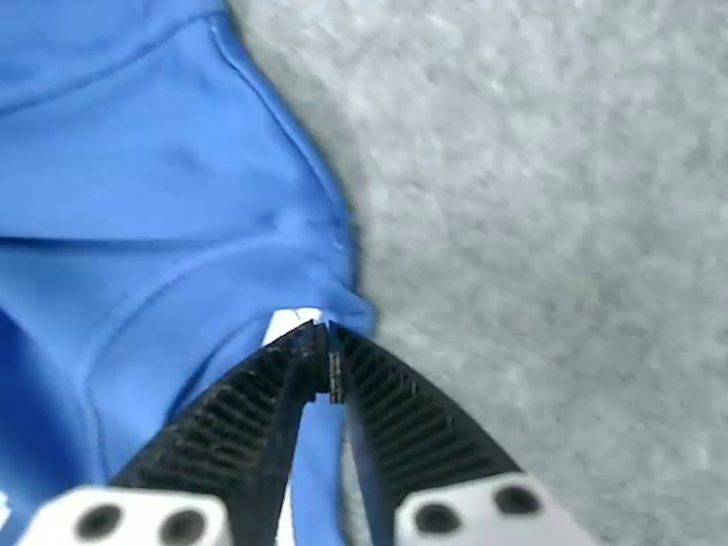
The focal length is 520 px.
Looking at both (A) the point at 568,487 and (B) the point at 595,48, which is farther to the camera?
(A) the point at 568,487

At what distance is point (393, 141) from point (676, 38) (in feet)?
0.212

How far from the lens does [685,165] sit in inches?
4.66

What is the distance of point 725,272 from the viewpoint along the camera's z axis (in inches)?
4.86

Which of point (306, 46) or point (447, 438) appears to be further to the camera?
point (306, 46)

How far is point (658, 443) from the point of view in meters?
0.141

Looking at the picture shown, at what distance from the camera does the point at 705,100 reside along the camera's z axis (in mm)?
113

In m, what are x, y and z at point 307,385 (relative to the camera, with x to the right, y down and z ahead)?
(-0.011, 0.028, 0.119)

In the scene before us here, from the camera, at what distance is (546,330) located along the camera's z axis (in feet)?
0.445

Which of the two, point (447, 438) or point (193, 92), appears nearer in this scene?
point (447, 438)

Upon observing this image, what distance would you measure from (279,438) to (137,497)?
0.094 feet

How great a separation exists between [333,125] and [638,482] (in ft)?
0.421

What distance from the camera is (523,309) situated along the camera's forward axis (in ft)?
0.442

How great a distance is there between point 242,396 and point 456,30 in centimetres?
9.2

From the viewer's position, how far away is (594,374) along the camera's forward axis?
13.8cm

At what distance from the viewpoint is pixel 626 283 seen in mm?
129

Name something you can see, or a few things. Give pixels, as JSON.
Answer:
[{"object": "blue shirt", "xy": [149, 193]}]

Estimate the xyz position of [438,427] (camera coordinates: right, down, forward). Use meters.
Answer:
(0.015, 0.030, 0.096)
